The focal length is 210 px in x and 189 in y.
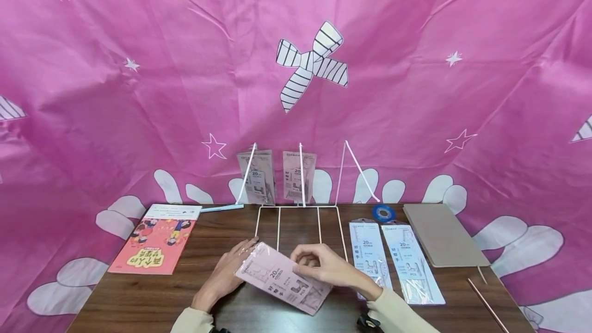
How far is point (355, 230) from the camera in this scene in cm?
62.7

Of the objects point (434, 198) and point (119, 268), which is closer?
point (119, 268)

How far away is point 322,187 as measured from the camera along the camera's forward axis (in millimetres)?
673

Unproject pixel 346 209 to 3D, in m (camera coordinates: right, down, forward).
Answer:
(0.181, 0.155, 0.695)

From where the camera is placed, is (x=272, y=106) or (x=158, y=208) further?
(x=158, y=208)

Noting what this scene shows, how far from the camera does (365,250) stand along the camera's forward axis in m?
0.578

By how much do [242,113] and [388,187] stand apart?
501 millimetres

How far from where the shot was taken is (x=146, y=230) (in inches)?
24.72

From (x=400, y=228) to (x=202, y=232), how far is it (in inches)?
23.06

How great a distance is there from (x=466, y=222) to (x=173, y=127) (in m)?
0.871

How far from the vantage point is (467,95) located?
0.448 meters

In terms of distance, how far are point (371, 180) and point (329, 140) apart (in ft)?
0.692

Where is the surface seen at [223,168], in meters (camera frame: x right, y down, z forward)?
(-0.178, 0.005, 0.560)

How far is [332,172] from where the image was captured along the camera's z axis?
624mm

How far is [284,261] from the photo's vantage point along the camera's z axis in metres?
0.440

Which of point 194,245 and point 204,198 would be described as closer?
point 194,245

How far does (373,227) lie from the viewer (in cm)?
62.6

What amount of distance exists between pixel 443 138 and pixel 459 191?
223 mm

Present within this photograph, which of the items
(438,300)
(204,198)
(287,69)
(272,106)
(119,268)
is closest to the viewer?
(287,69)

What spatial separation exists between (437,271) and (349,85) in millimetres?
546

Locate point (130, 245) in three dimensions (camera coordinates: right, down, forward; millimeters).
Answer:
(-444, 239, 588)

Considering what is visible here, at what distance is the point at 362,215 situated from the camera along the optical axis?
0.669 m

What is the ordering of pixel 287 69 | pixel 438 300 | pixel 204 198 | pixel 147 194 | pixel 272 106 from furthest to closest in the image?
pixel 204 198
pixel 147 194
pixel 438 300
pixel 272 106
pixel 287 69
